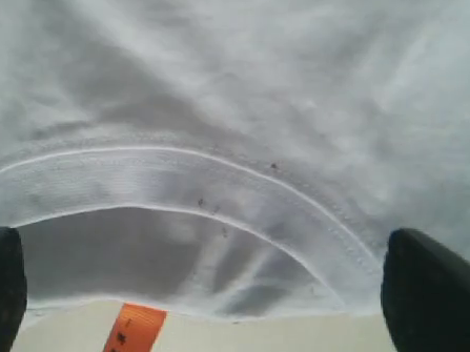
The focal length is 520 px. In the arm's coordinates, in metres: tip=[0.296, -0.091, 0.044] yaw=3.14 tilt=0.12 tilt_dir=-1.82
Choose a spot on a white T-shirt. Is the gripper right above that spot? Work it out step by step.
White T-shirt: at (205, 97)
Spot straight below the gripper: (193, 177)
Error right in the picture: about 0.004 m
Error up in the picture: about 0.027 m
Picture right, in the arm's axes = (cos(yaw), sin(yaw)) = (cos(3.14), sin(3.14)) = (-1.000, 0.002)
Picture up, in the arm's axes = (-sin(yaw), cos(yaw)) = (-0.002, -1.000)
Move = error right * picture right + error up * picture up = 0.004 * (-1.000, 0.002) + 0.027 * (-0.002, -1.000) = (-0.004, -0.027) m
New position = tip + move = (0.296, -0.091) + (-0.004, -0.027) = (0.292, -0.118) m
Length of the move = sqrt((-0.004)^2 + (-0.027)^2) = 0.027 m
Lined up (within 0.02 m)? 0.027 >= 0.02, so no
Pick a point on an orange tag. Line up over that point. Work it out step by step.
Orange tag: at (137, 326)
Spot straight below the gripper: (193, 177)
Error right in the picture: about -0.018 m
Error up in the picture: about -0.047 m
Picture right, in the arm's axes = (cos(yaw), sin(yaw)) = (cos(3.14), sin(3.14)) = (-1.000, 0.002)
Picture up, in the arm's axes = (-sin(yaw), cos(yaw)) = (-0.002, -1.000)
Move = error right * picture right + error up * picture up = -0.018 * (-1.000, 0.002) + (-0.047) * (-0.002, -1.000) = (0.018, 0.047) m
New position = tip + move = (0.296, -0.091) + (0.018, 0.047) = (0.314, -0.044) m
Length of the move = sqrt(0.018^2 + 0.047^2) = 0.050 m
Already lined up (within 0.02 m)? 0.050 >= 0.02, so no
